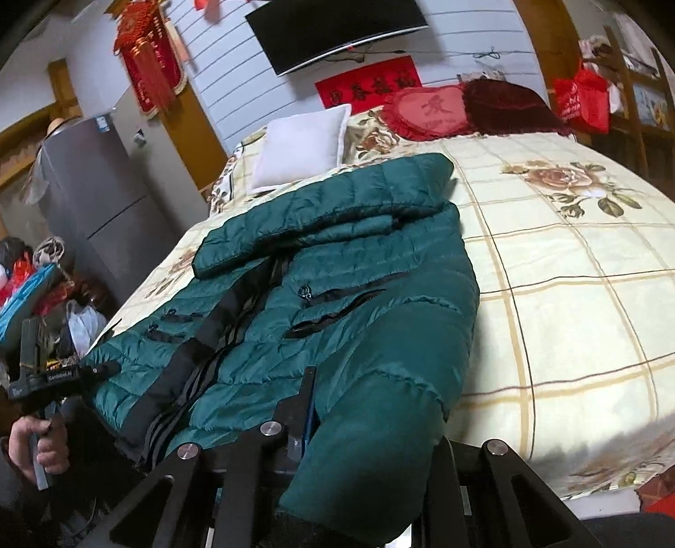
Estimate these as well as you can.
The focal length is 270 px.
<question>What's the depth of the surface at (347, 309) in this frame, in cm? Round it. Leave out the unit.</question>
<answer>21</answer>
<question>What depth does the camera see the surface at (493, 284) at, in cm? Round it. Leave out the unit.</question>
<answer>22</answer>
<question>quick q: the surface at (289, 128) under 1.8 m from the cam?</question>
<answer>Yes.</answer>
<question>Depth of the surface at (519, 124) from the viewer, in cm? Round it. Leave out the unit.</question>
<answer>82</answer>
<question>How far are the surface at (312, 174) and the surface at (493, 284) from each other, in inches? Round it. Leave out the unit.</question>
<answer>35</answer>
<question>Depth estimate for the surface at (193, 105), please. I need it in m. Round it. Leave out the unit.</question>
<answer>1.24</answer>
